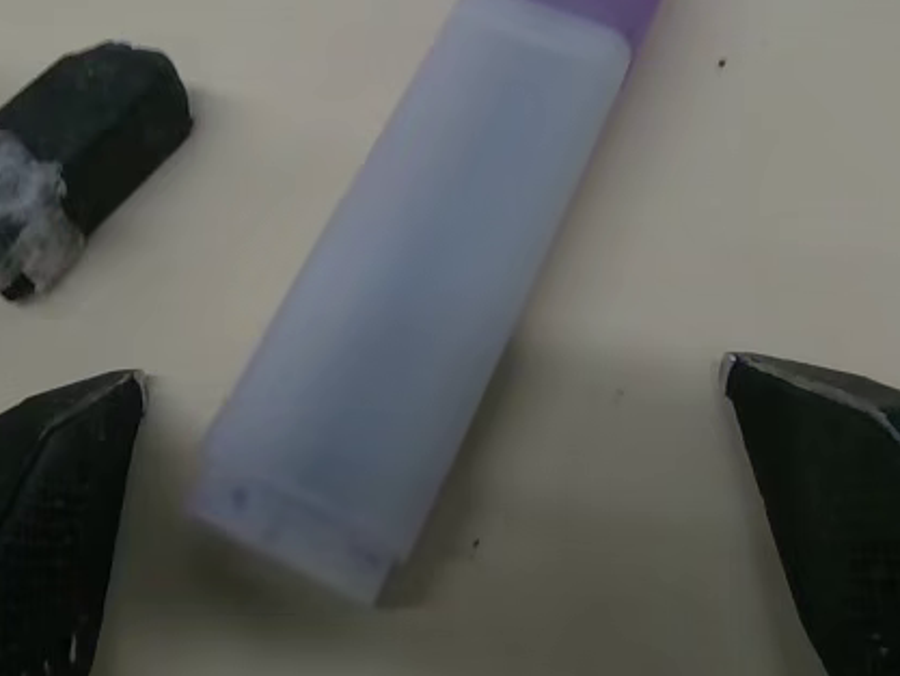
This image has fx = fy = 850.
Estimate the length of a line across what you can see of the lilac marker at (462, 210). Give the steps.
Actual span ≈ 2.5 cm
Opposite edges: (365, 163), (546, 251)
Apparent span = √((546 − 365)² + (251 − 163)²) = 201 px
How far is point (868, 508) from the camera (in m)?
0.074
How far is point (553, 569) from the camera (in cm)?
9.8
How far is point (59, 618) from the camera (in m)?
0.074
